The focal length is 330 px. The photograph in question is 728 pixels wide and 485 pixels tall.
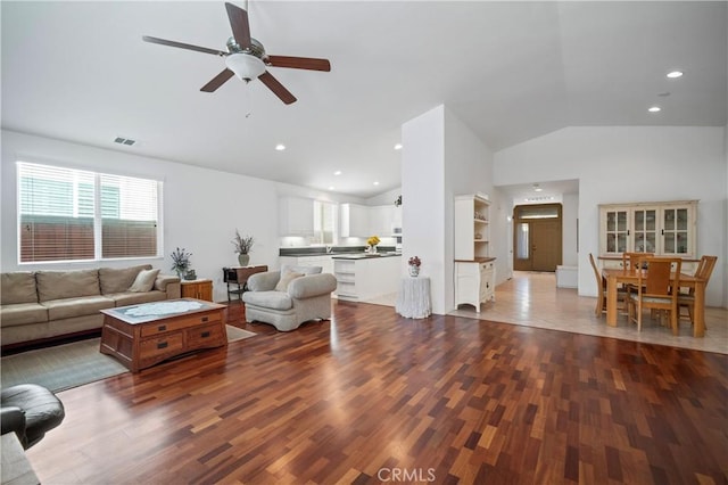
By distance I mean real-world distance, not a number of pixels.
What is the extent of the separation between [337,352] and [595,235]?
6290 mm

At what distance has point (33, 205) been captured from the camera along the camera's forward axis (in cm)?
448

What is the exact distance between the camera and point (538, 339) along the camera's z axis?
394 centimetres

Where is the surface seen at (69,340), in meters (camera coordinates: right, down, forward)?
(-3.68, 1.23, 4.09)

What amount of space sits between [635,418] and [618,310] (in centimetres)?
364

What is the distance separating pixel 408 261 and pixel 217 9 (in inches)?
160

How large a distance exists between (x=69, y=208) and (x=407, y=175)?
5.22 m

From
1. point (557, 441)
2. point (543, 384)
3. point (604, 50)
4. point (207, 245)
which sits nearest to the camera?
point (557, 441)

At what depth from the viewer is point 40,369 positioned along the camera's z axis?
125 inches

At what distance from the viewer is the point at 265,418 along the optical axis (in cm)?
225

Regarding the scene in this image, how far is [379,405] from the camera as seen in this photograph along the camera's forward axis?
2.41 meters

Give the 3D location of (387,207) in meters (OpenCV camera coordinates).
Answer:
(0.68, -1.02, 9.57)

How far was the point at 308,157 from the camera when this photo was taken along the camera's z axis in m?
6.62

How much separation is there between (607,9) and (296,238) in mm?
6858

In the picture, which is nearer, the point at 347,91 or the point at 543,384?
the point at 543,384

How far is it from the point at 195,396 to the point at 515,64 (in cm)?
512

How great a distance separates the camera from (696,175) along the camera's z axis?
20.0ft

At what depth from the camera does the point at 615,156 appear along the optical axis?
6680 millimetres

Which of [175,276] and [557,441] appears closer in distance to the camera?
[557,441]

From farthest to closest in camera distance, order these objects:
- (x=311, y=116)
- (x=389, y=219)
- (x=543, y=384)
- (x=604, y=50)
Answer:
(x=389, y=219) > (x=311, y=116) > (x=604, y=50) > (x=543, y=384)

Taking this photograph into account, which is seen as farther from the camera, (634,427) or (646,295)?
(646,295)

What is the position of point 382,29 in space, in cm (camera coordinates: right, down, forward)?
(19, -221, 338)

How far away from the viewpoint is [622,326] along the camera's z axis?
448 centimetres
